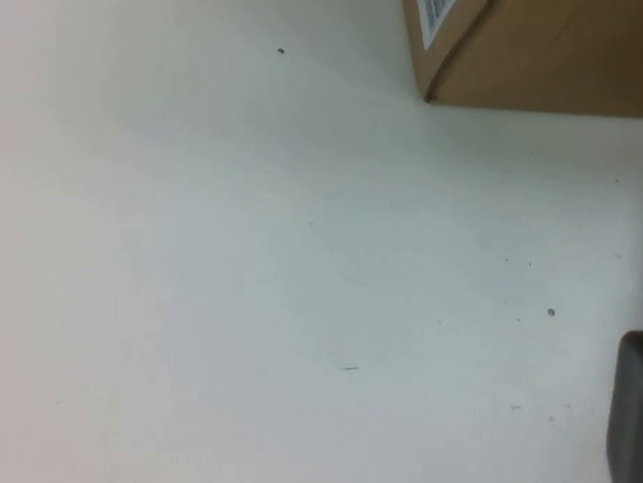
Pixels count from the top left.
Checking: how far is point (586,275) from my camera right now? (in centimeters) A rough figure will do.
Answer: 37 centimeters
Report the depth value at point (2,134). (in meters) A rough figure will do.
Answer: 0.33 meters
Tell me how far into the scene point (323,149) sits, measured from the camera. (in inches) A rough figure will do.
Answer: 14 inches
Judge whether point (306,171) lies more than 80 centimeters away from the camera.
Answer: no
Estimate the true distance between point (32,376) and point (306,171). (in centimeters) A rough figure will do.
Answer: 13 centimeters
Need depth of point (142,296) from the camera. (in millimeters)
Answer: 316 millimeters
